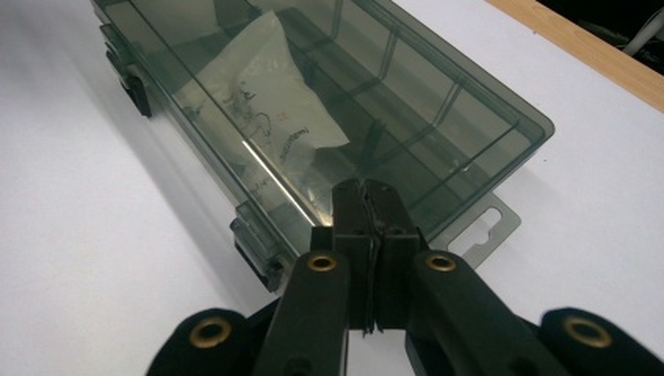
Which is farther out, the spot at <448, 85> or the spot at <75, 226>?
The spot at <448, 85>

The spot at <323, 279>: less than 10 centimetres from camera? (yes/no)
Yes

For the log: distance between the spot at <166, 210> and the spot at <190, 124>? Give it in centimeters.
Approximately 4.7 centimetres

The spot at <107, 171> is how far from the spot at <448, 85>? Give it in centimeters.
Approximately 18.1 centimetres

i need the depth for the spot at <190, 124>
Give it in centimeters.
Approximately 13.5 centimetres

